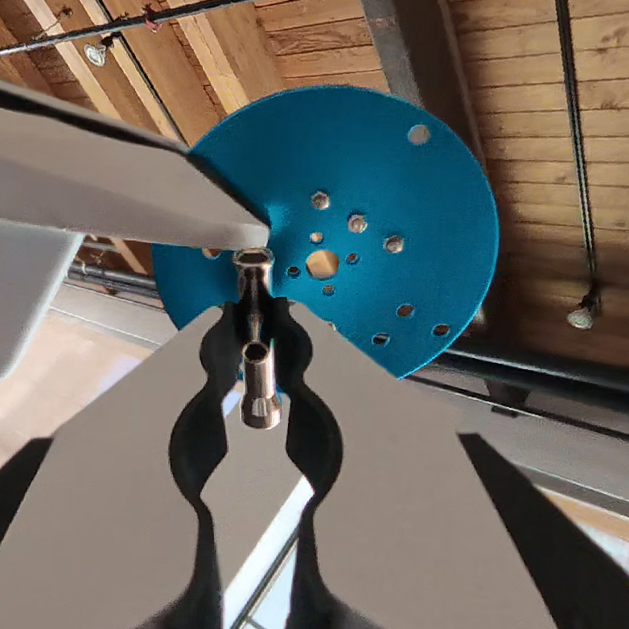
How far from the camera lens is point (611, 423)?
156.83 inches

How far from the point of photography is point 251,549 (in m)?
4.220

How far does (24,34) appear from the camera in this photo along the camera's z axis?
472.1cm

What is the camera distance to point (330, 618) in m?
0.068

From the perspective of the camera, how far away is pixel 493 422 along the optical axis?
4247 mm

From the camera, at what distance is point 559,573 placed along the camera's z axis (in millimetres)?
74

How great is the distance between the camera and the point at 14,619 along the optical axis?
0.064m

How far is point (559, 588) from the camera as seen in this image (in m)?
0.072
